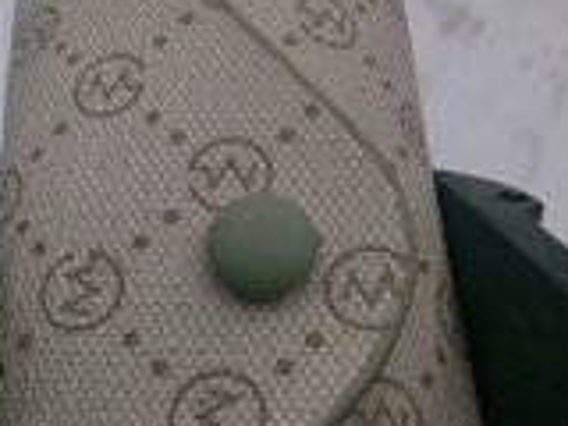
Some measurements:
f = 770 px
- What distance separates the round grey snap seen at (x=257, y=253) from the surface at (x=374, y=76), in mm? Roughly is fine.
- roughly 29 mm
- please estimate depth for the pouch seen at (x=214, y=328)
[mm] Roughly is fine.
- roughly 65 mm
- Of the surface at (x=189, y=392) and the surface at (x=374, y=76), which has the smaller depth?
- the surface at (x=189, y=392)
